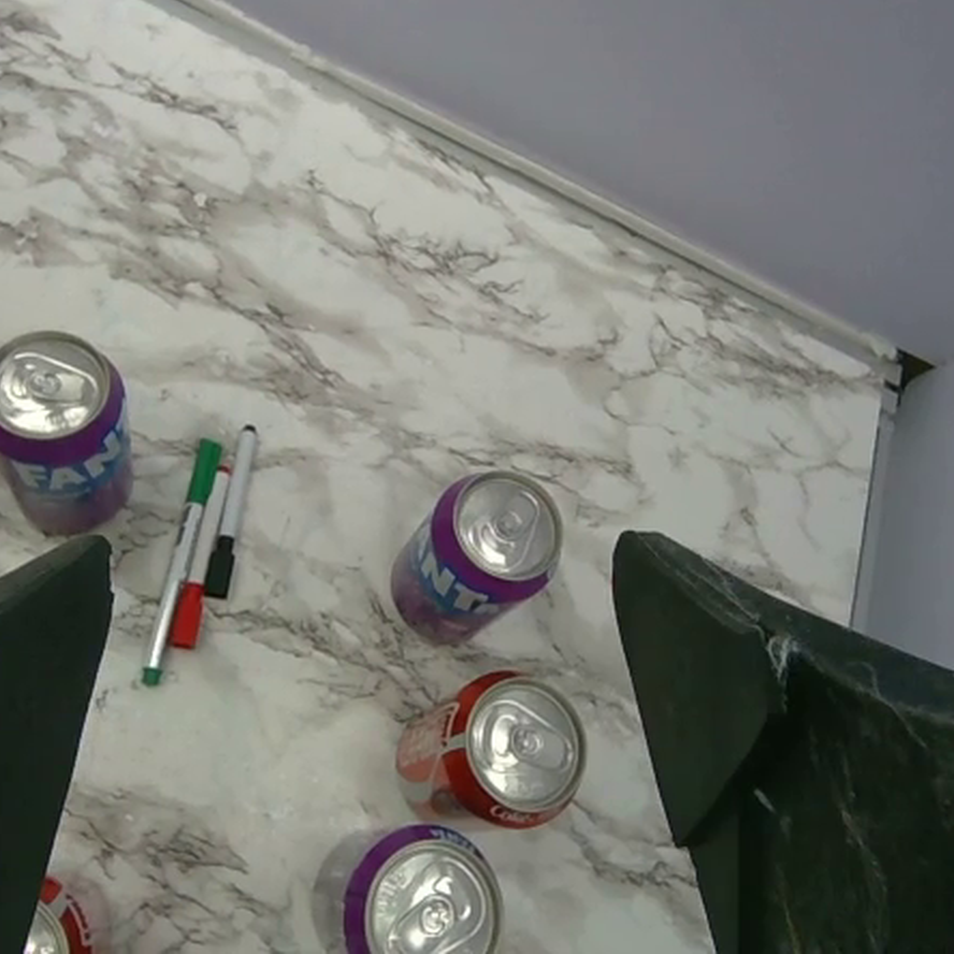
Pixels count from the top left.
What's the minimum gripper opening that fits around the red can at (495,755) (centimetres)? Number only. 6
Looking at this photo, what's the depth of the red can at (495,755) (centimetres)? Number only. 35
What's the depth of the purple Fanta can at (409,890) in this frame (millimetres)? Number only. 318
